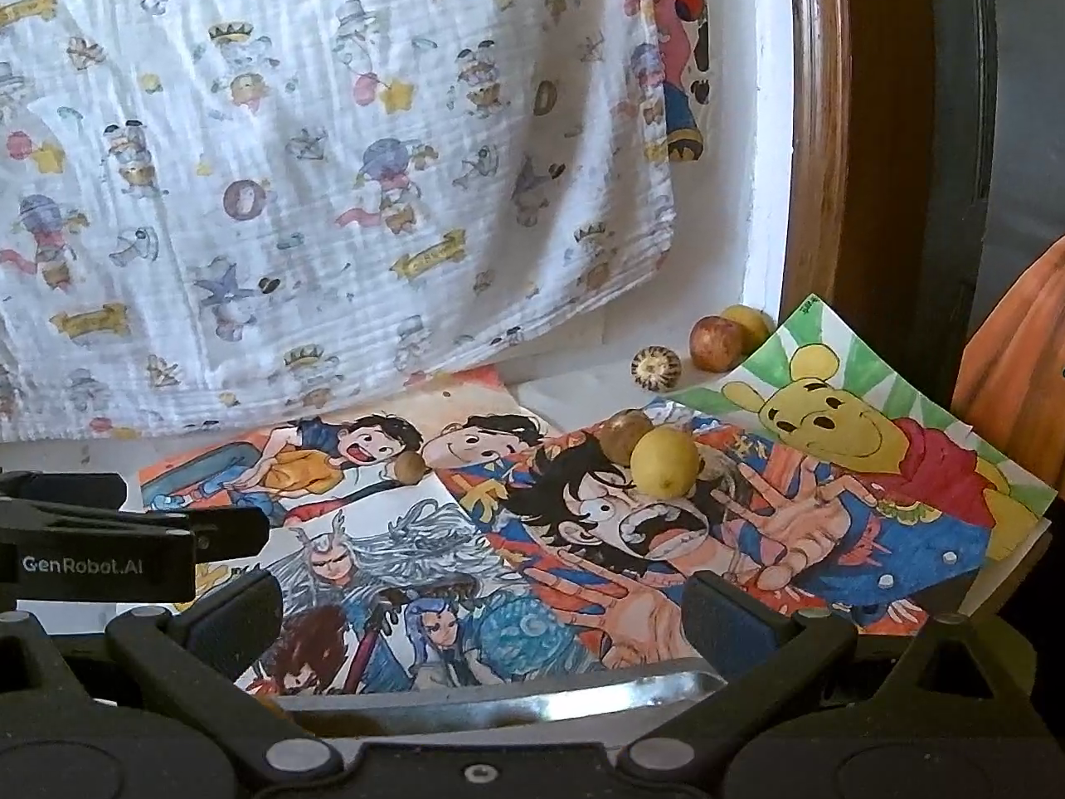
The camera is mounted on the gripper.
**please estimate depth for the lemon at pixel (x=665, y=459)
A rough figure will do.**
Roughly 0.46 m.

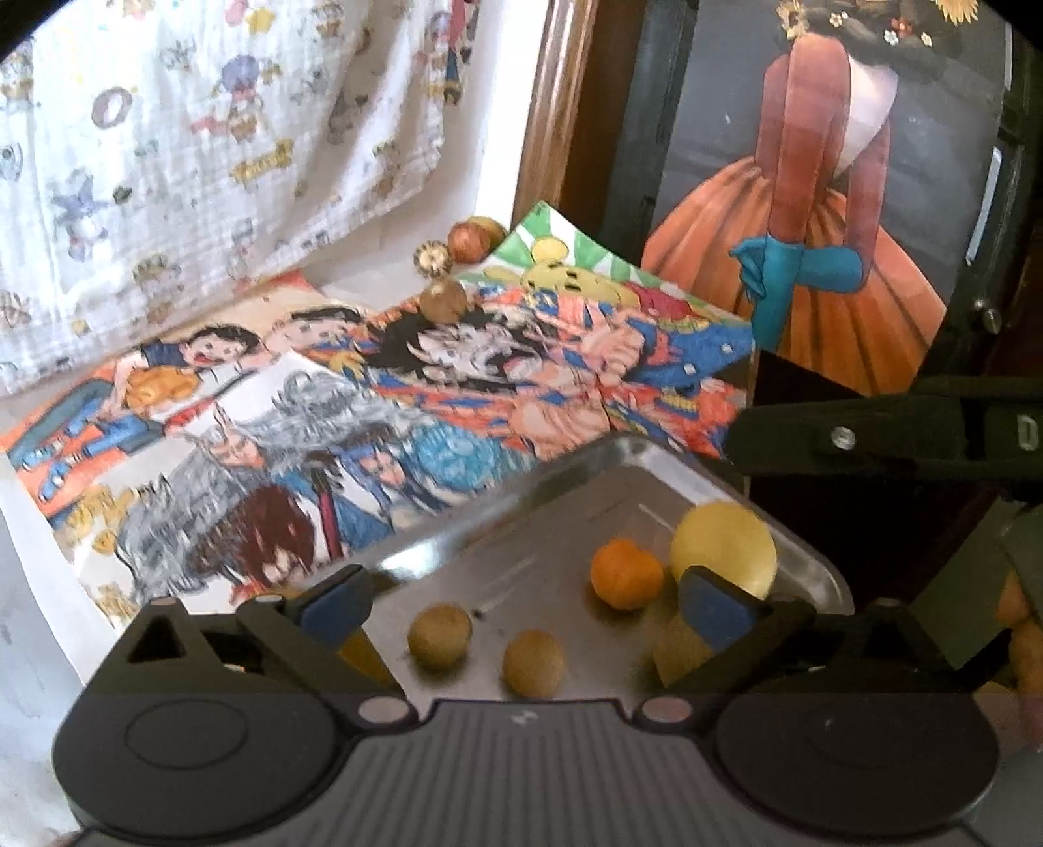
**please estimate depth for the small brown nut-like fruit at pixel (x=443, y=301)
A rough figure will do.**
Roughly 0.45 m.

